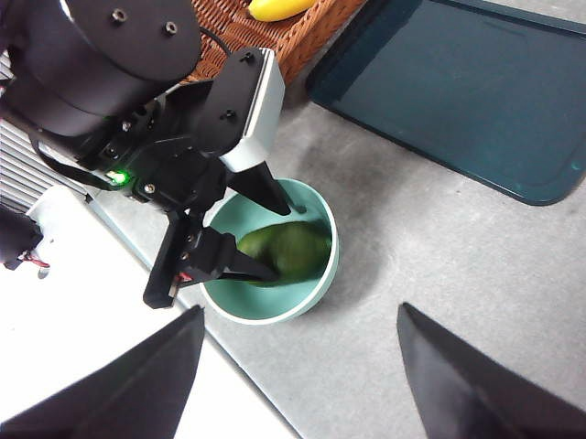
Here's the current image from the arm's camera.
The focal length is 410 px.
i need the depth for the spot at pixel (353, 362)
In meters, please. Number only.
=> 0.317
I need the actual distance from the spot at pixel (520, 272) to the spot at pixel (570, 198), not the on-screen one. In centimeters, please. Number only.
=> 6.8
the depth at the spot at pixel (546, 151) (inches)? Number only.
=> 12.6
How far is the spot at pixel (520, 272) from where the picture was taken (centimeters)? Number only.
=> 29.9
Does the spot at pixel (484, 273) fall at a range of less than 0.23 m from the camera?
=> no
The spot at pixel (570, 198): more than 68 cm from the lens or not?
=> no
